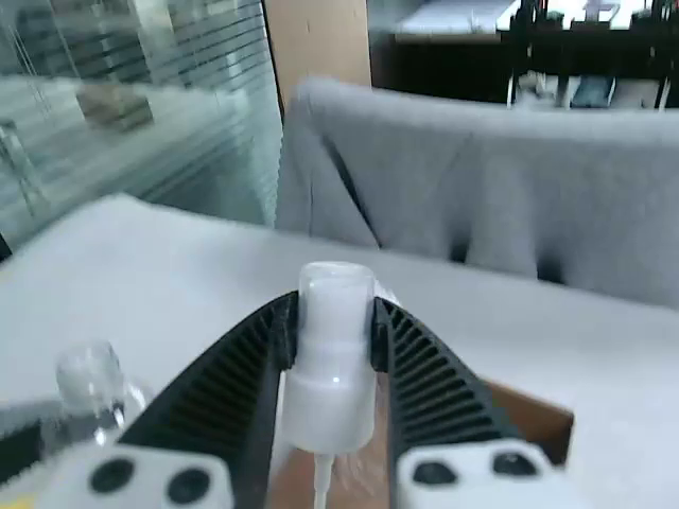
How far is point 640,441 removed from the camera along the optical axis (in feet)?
1.166

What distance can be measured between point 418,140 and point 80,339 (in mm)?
398

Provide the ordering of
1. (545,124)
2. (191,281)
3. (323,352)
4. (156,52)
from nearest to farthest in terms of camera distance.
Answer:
1. (323,352)
2. (545,124)
3. (191,281)
4. (156,52)

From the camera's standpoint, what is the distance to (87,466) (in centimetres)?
7.3

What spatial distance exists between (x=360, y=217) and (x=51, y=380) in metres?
0.350

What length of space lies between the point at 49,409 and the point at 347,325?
139 mm

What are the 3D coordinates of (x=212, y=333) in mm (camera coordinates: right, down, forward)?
(-141, 79, 483)

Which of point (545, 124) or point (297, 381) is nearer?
point (297, 381)

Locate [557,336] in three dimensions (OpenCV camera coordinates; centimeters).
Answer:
(18.9, 7.5, 44.3)

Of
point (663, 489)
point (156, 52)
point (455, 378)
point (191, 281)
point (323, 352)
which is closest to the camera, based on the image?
point (455, 378)

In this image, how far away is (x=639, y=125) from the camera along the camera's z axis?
38.7 cm

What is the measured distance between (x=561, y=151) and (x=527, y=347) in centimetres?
17.6

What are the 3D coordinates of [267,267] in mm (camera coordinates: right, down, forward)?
(-99, 15, 562)

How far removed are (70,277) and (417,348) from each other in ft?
1.933

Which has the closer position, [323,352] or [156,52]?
[323,352]

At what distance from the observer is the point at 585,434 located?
365mm

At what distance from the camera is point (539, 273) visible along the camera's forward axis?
19.59 inches

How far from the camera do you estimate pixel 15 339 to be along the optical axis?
500 mm

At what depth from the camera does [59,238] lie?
2.148 feet

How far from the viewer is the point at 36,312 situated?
0.533m

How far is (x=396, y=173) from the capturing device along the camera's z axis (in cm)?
50.2

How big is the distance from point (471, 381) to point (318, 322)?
4.5cm
